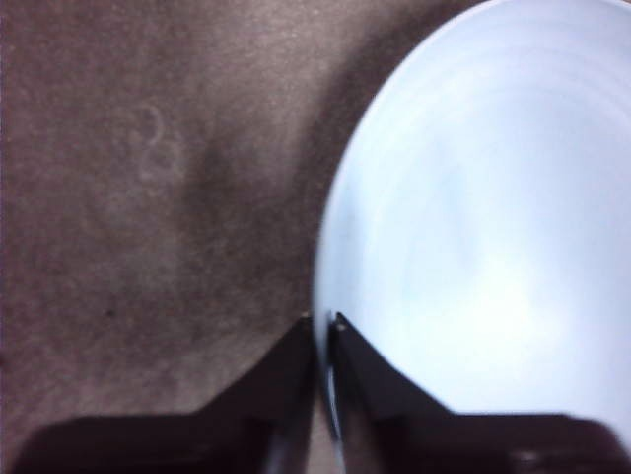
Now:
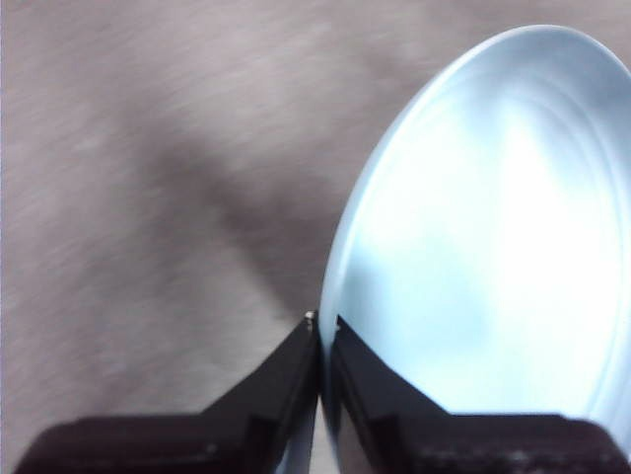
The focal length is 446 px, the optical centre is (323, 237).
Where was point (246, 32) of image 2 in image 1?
out of view
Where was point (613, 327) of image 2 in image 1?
out of view
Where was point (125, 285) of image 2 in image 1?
[218, 39]
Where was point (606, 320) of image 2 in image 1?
out of view
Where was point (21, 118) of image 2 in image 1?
out of view
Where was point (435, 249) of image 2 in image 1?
out of view
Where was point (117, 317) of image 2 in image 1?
[189, 92]
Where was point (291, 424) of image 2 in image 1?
on the gripper
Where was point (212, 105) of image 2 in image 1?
out of view
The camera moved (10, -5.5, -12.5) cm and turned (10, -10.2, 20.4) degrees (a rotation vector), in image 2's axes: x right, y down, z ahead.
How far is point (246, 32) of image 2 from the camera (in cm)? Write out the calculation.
In image 1: out of view, so can't triangulate
Depth by eye ~ 33.3 cm
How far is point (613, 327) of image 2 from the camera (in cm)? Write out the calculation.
In image 1: out of view, so can't triangulate
Depth by eye ~ 21.3 cm
